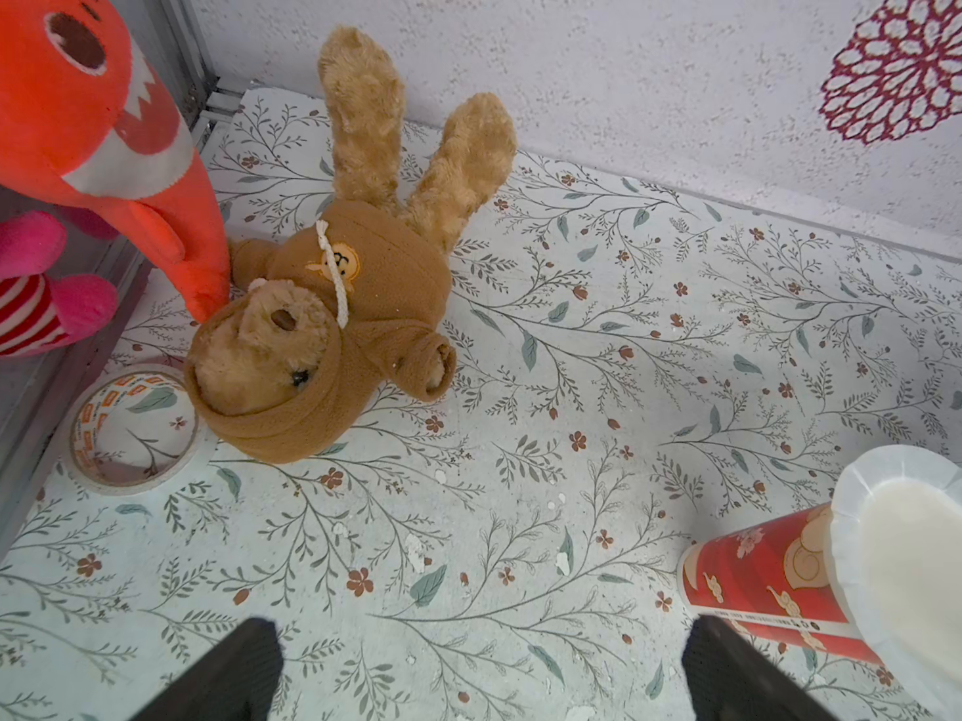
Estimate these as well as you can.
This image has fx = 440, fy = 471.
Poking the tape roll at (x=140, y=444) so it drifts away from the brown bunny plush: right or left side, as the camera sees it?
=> right
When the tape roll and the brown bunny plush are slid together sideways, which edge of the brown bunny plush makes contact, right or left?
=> left
